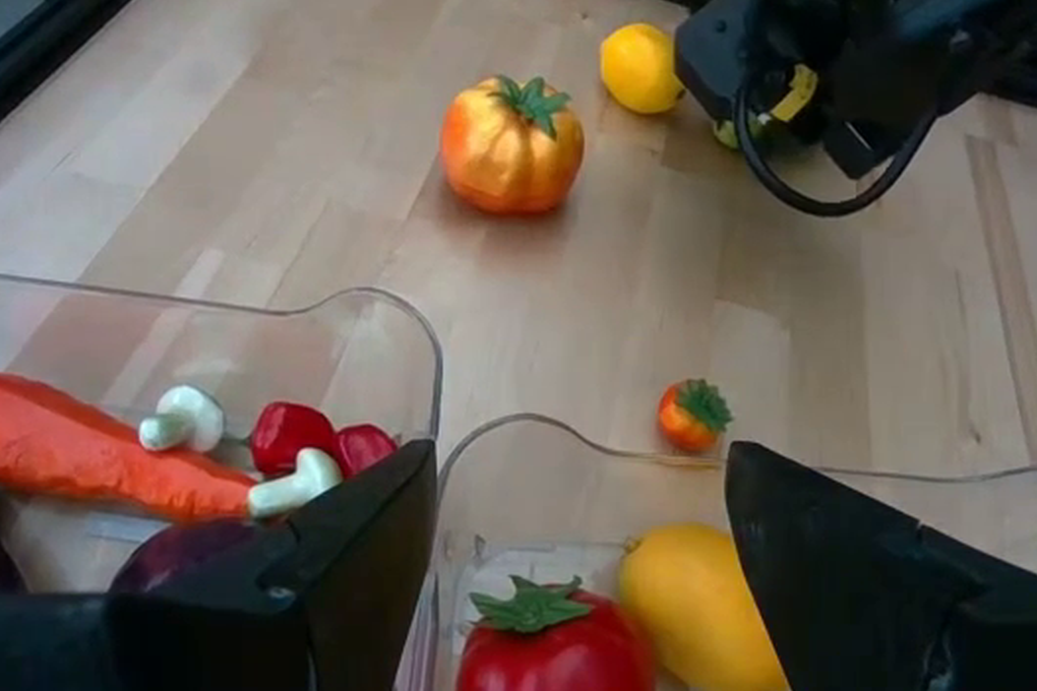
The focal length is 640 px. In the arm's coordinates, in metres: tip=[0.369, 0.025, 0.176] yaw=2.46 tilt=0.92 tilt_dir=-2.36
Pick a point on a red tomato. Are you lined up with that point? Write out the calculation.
Red tomato: pixel (555, 644)
Going straight down, the gripper lands at: (512, 608)
Offset right in the picture ≈ 0.014 m
Offset up in the picture ≈ -0.012 m
Picture right, in the arm's axes = (cos(yaw), sin(yaw)) = (cos(2.46), sin(2.46)) = (-0.777, 0.630)
Picture up, in the arm's axes = (-sin(yaw), cos(yaw)) = (-0.630, -0.777)
Move = offset right × picture right + offset up × picture up = 0.014 × (-0.777, 0.630) + (-0.012) × (-0.630, -0.777) = (-0.003, 0.018) m
Goal = tip + move = (0.369, 0.025) + (-0.003, 0.018) = (0.366, 0.043) m
Distance to move = √((-0.003)² + 0.018²) = 0.018 m
Lined up (within 0.02 m)? 0.018 < 0.02, so yes
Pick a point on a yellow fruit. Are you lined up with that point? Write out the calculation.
Yellow fruit: pixel (701, 605)
Going straight down, the gripper lands at: (512, 608)
Offset right in the picture ≈ 0.072 m
Offset up in the picture ≈ 0.005 m
Picture right, in the arm's axes = (cos(yaw), sin(yaw)) = (cos(2.46), sin(2.46)) = (-0.777, 0.630)
Picture up, in the arm's axes = (-sin(yaw), cos(yaw)) = (-0.630, -0.777)
Move = offset right × picture right + offset up × picture up = 0.072 × (-0.777, 0.630) + 0.005 × (-0.630, -0.777) = (-0.059, 0.041) m
Goal = tip + move = (0.369, 0.025) + (-0.059, 0.041) = (0.310, 0.066) m
Distance to move = √((-0.059)² + 0.041²) = 0.072 m
Lined up (within 0.02 m)? 0.072 ≥ 0.02, so no
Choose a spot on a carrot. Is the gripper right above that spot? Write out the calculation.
Carrot: pixel (75, 451)
Going straight down, the gripper lands at: (512, 608)
Offset right in the picture ≈ -0.168 m
Offset up in the picture ≈ 0.057 m
Picture right, in the arm's axes = (cos(yaw), sin(yaw)) = (cos(2.46), sin(2.46)) = (-0.777, 0.630)
Picture up, in the arm's axes = (-sin(yaw), cos(yaw)) = (-0.630, -0.777)
Move = offset right × picture right + offset up × picture up = -0.168 × (-0.777, 0.630) + 0.057 × (-0.630, -0.777) = (0.095, -0.150) m
Goal = tip + move = (0.369, 0.025) + (0.095, -0.150) = (0.464, -0.125) m
Distance to move = √(0.095² + (-0.150)²) = 0.178 m
Lined up (within 0.02 m)? 0.178 ≥ 0.02, so no
